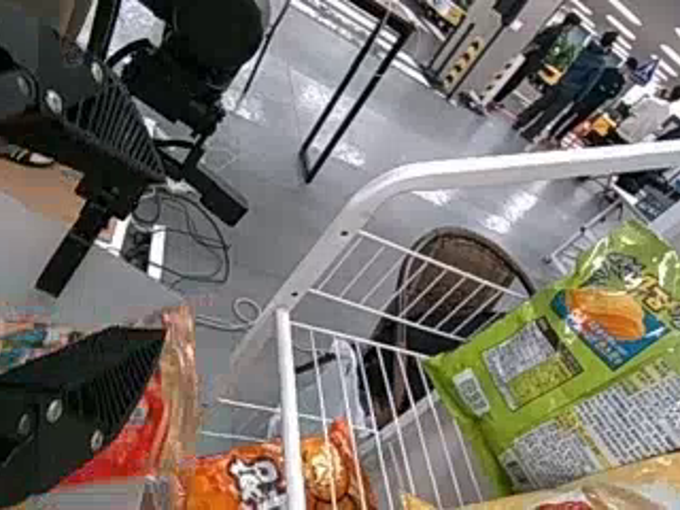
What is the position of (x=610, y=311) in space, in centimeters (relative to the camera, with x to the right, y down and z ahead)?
(20.6, 4.3, 36.3)

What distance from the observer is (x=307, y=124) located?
2.94 m

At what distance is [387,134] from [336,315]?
2.12 metres

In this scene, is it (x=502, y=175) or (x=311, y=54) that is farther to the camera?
(x=311, y=54)

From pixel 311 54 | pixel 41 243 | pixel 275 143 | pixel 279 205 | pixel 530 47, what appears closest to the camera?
pixel 41 243

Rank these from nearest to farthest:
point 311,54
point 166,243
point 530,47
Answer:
point 166,243
point 311,54
point 530,47

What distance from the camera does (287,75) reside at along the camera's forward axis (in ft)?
10.89

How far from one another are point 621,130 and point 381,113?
279.9 cm

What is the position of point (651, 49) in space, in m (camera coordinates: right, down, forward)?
(2.965, -1.964, 4.549)

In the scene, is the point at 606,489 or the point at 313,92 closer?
the point at 606,489

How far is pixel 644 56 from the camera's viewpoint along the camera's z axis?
4589mm

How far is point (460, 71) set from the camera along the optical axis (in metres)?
4.91

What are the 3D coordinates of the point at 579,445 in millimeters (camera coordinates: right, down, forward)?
(174, 139, 345)

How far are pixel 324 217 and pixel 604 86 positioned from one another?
4016mm

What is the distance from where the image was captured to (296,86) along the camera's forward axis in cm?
325.5

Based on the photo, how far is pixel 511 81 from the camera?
16.333ft

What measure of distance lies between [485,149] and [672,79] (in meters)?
1.88

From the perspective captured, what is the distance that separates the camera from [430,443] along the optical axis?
0.53 metres

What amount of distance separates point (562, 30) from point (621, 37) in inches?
21.45

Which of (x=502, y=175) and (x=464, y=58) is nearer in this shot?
(x=502, y=175)

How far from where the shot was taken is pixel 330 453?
52.0cm

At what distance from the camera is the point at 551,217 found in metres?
4.15

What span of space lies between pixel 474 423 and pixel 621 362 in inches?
5.17
